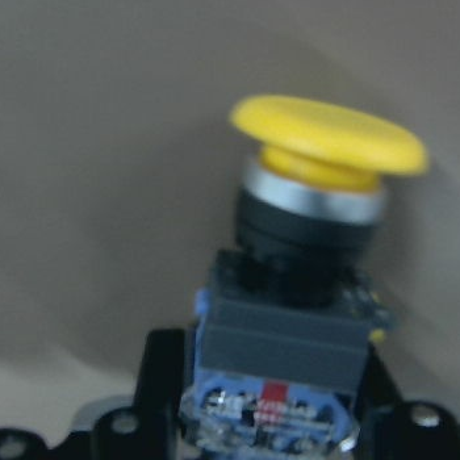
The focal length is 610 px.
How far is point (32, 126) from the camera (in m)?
0.143
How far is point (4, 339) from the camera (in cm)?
15.3
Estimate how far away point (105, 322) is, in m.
0.153
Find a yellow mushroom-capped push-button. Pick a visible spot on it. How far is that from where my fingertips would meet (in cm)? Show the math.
Where the fingertips would meet: pixel (255, 365), depth ~ 16.0 cm
Yellow mushroom-capped push-button: pixel (323, 145), depth ~ 12.1 cm
Ahead = object depth - fingertip depth = 12.1 - 16.0 = -3.9 cm
Right of the fingertips ~ 1.1 cm
Down from the fingertips ~ -5.8 cm
Total distance = sqrt(ahead**2 + right**2 + down**2) = sqrt((-3.9)**2 + 1.1**2 + (-5.8)**2) = 7.1 cm
